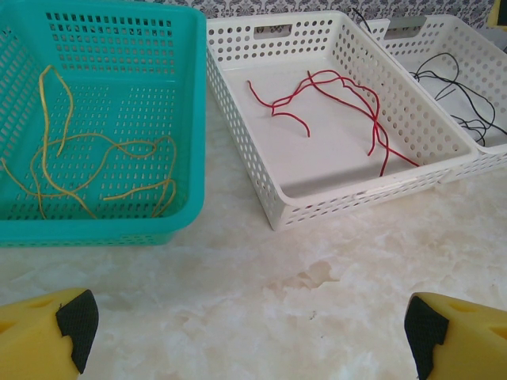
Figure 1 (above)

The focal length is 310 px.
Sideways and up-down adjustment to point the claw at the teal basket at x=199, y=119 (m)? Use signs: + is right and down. [-0.051, -0.002]
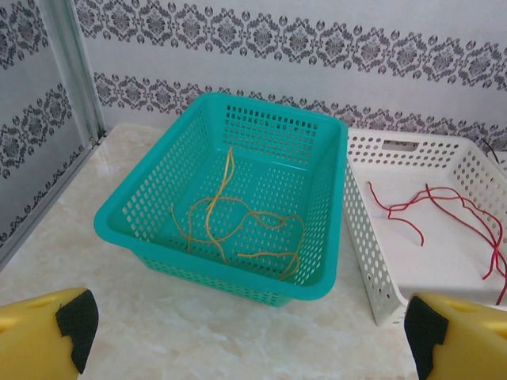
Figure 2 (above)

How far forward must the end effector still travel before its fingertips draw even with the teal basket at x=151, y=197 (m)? 0.302
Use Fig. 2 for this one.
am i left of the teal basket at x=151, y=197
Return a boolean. False
